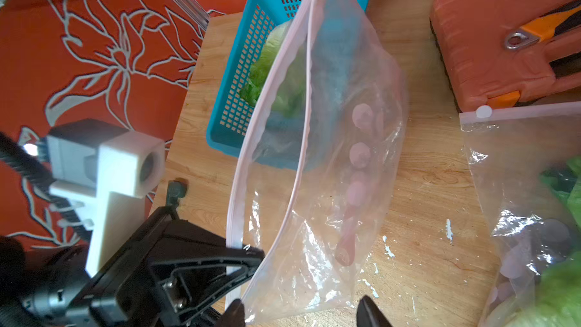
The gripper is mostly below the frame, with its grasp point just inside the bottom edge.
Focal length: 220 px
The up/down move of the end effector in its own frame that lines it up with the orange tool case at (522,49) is 0.110 m up.
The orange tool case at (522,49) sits 0.394 m from the gripper's fingertips.
